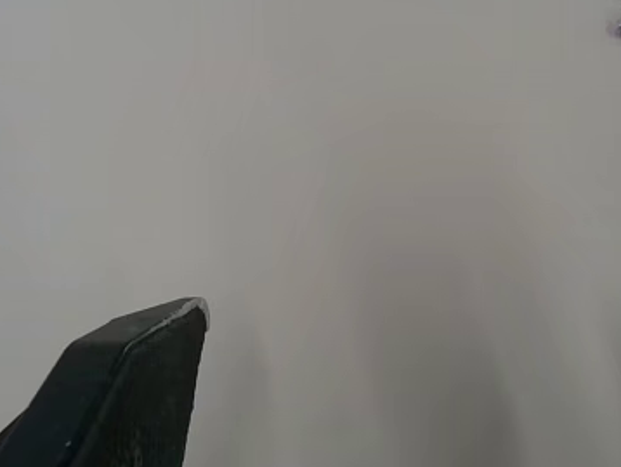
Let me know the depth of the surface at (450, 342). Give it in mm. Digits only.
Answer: 139
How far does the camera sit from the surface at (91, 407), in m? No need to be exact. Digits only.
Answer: 0.07
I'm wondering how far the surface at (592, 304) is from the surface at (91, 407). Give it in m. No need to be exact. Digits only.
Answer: 0.11
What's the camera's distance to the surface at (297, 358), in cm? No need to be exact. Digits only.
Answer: 14
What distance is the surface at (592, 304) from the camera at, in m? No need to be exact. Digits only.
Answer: 0.14
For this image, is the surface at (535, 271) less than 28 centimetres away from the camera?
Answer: Yes
